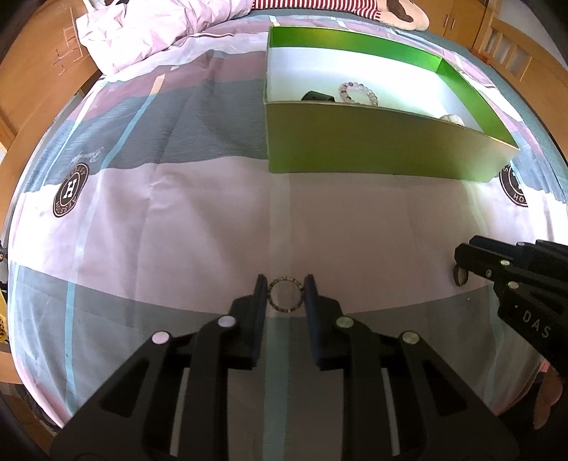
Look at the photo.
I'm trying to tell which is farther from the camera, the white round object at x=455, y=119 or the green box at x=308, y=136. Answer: the white round object
